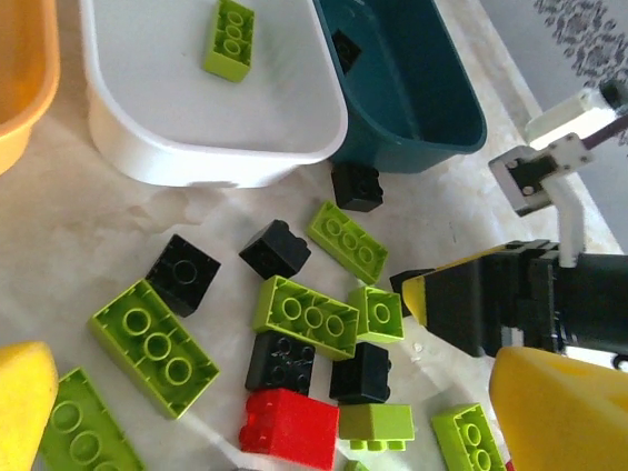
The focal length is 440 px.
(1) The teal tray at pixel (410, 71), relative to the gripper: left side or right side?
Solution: right
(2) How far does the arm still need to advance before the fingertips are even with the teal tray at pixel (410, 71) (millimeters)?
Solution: 393
